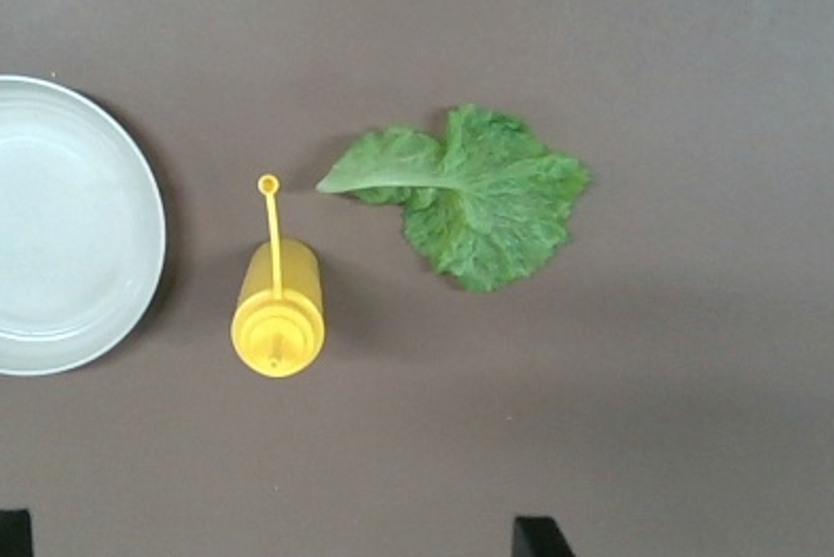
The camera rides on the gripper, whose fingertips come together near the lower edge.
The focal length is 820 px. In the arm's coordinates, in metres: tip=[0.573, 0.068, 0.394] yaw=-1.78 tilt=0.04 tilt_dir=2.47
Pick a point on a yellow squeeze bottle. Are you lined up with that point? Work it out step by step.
Yellow squeeze bottle: pixel (278, 316)
Where the gripper would land: (323, 233)
Gap right in the picture ≈ -0.019 m
Gap up in the picture ≈ -0.019 m
Picture right, in the arm's axes = (cos(yaw), sin(yaw)) = (cos(-1.78), sin(-1.78)) = (-0.208, -0.978)
Picture up, in the arm's axes = (-sin(yaw), cos(yaw)) = (0.978, -0.208)
Move = gap right × picture right + gap up × picture up = -0.019 × (-0.208, -0.978) + (-0.019) × (0.978, -0.208) = (-0.015, 0.023) m
New position = tip + move = (0.573, 0.068) + (-0.015, 0.023) = (0.558, 0.091) m
Distance to move = √((-0.015)² + 0.023²) = 0.027 m
Lined up (within 0.02 m)? 0.027 ≥ 0.02, so no
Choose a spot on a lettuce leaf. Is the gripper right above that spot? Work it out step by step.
Lettuce leaf: pixel (485, 195)
Where the gripper would land: (323, 233)
Gap right in the picture ≈ 0.106 m
Gap up in the picture ≈ 0.027 m
Picture right, in the arm's axes = (cos(yaw), sin(yaw)) = (cos(-1.78), sin(-1.78)) = (-0.208, -0.978)
Picture up, in the arm's axes = (-sin(yaw), cos(yaw)) = (0.978, -0.208)
Move = gap right × picture right + gap up × picture up = 0.106 × (-0.208, -0.978) + 0.027 × (0.978, -0.208) = (0.004, -0.109) m
New position = tip + move = (0.573, 0.068) + (0.004, -0.109) = (0.577, -0.041) m
Distance to move = √(0.004² + (-0.109)²) = 0.109 m
Lined up (within 0.02 m)? 0.109 ≥ 0.02, so no
